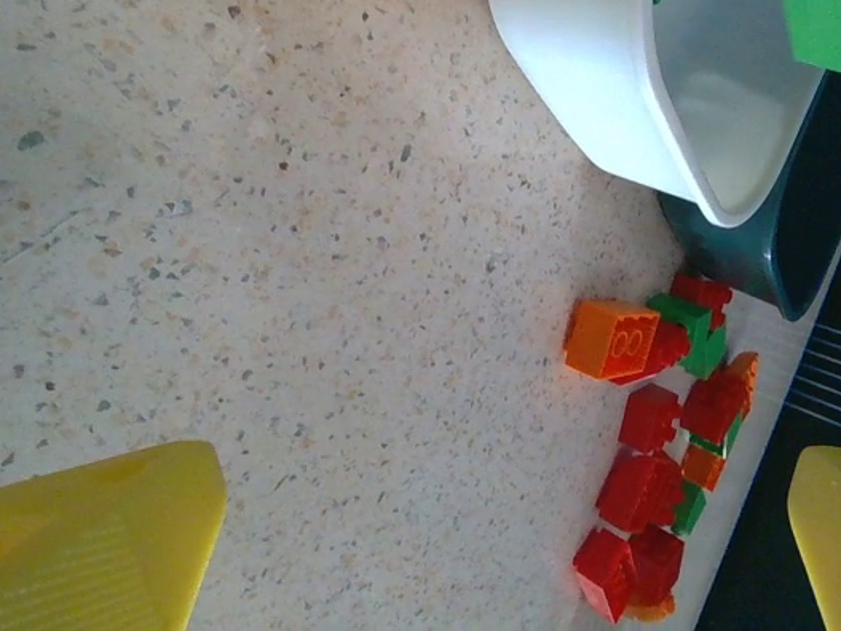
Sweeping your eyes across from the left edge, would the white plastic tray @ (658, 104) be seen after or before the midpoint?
after
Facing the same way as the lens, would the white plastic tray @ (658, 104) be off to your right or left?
right
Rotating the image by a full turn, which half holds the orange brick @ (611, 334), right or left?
right
